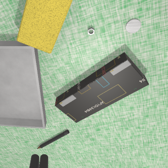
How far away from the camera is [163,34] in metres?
0.298

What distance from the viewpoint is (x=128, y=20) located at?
0.282 m

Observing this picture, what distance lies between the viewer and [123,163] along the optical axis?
1.716 ft

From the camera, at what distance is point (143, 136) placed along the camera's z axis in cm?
44.9

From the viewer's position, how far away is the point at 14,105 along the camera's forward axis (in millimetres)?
386

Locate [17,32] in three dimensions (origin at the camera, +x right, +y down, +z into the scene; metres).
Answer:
(-0.112, -0.086, 0.287)

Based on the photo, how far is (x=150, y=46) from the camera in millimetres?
310

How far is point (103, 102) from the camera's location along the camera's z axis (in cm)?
34.9

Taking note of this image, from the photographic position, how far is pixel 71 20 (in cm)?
27.9

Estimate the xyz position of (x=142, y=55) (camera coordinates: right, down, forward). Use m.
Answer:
(0.094, -0.048, 0.319)
